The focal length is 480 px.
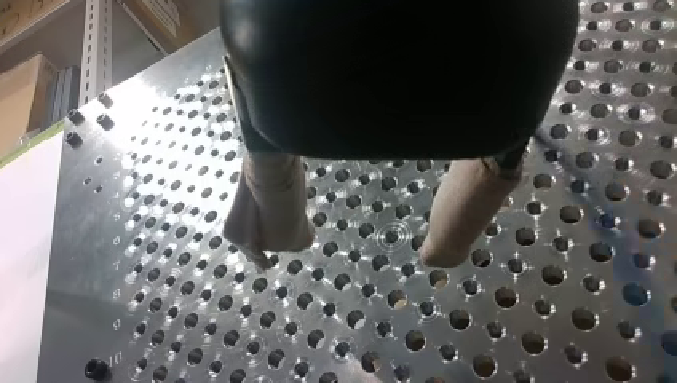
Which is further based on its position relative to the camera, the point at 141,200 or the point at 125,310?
the point at 141,200

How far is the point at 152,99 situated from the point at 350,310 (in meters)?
0.25

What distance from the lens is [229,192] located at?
0.28 meters

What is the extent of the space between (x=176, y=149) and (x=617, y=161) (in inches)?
10.16

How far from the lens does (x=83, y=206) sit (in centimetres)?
32.9

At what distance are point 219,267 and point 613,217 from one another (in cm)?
18.5

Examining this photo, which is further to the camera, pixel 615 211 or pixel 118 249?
pixel 118 249

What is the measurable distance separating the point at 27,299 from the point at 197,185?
12.6cm

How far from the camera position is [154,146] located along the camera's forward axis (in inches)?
13.29

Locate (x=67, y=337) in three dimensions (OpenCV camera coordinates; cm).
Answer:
(-15.2, 7.2, 26.8)

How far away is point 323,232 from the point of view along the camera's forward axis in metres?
0.24

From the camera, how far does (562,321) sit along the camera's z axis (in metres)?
0.18

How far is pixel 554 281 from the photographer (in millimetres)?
189

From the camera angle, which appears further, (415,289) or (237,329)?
(237,329)

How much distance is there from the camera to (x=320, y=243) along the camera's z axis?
0.783 feet

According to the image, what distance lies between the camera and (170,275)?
0.27 meters

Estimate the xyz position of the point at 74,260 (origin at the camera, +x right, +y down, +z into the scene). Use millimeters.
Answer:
(-167, 34, 302)

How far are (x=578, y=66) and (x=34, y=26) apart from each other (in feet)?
5.17

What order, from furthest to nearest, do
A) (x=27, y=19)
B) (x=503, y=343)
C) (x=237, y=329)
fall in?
(x=27, y=19) > (x=237, y=329) > (x=503, y=343)

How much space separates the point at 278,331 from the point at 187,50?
0.27 meters

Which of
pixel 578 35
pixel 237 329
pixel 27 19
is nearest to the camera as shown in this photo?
pixel 237 329

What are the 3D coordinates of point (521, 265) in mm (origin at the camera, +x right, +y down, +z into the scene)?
(72, 24, 197)

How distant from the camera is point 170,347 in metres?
0.24
